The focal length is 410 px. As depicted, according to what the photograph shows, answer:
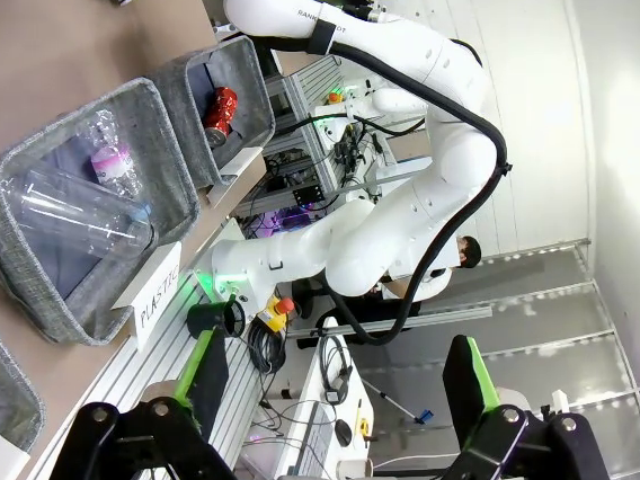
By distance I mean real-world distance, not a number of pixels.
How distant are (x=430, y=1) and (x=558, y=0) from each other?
1.183 meters

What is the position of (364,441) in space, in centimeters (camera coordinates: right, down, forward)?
(16.7, 73.9, 137.8)

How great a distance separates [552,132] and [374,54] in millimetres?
3596

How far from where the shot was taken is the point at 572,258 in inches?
152.95

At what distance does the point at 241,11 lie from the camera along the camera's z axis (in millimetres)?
458

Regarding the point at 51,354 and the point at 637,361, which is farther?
the point at 637,361

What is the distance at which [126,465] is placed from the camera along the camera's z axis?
0.088m

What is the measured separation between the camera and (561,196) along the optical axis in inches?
141.35

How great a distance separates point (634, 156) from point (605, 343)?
1.673 metres

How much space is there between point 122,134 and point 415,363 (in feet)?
10.724

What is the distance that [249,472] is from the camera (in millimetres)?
874

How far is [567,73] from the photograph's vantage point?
2999 mm

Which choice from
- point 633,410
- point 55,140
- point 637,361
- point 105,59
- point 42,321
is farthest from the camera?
point 637,361

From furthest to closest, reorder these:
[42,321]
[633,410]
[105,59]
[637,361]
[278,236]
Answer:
[637,361]
[633,410]
[278,236]
[105,59]
[42,321]

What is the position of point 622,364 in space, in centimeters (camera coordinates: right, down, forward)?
(266.6, 108.1, 277.7)

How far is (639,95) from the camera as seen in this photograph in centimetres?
228.7

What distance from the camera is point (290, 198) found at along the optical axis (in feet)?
7.673

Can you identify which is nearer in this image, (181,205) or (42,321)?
(42,321)

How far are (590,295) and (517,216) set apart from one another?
1126 mm

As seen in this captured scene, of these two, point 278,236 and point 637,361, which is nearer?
point 278,236

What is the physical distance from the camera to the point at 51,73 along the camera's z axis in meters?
0.435

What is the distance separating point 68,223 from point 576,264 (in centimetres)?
457.2

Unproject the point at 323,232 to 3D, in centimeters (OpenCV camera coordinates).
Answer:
(0.9, -1.6, 88.9)
